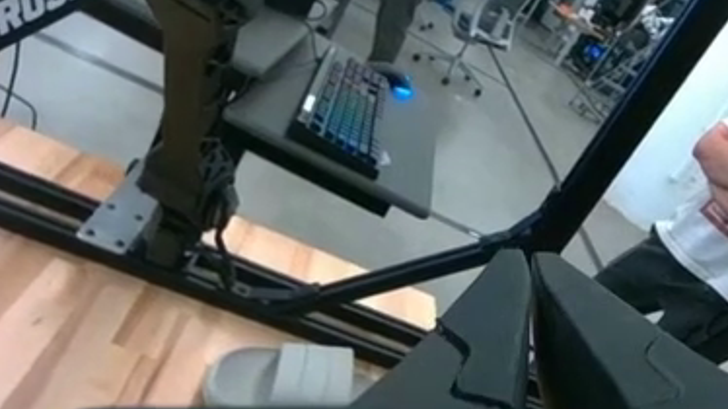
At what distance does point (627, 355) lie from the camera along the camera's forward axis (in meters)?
0.065

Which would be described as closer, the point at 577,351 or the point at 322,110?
the point at 577,351

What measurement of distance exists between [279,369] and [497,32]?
448.4 centimetres

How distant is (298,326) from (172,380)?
0.161 m

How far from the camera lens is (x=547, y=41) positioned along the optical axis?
16.573ft

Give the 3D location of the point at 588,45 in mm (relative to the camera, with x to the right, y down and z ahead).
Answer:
(1852, -1310, 4916)

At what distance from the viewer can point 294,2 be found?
1.227m

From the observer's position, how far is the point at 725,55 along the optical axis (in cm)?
353.3

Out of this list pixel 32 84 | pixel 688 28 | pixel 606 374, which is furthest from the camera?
pixel 32 84

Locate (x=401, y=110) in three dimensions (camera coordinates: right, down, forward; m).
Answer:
(0.083, -0.198, 1.319)

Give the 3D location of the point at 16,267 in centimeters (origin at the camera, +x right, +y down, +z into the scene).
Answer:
(-32.3, 5.8, 66.4)

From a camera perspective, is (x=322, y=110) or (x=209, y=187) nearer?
(x=209, y=187)

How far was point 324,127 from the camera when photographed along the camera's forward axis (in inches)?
40.73

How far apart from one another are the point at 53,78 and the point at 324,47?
168.0 cm

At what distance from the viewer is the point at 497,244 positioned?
0.698 metres

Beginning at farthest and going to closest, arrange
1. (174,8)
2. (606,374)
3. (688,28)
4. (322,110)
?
(322,110) > (688,28) > (174,8) > (606,374)

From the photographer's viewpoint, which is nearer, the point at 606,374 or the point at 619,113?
the point at 606,374

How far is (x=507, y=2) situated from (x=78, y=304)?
449.7cm

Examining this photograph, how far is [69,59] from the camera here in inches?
111.26

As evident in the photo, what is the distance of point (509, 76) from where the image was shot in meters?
5.005

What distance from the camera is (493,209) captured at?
3.365 meters

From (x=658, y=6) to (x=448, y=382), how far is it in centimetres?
534.0

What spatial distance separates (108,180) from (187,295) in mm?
196
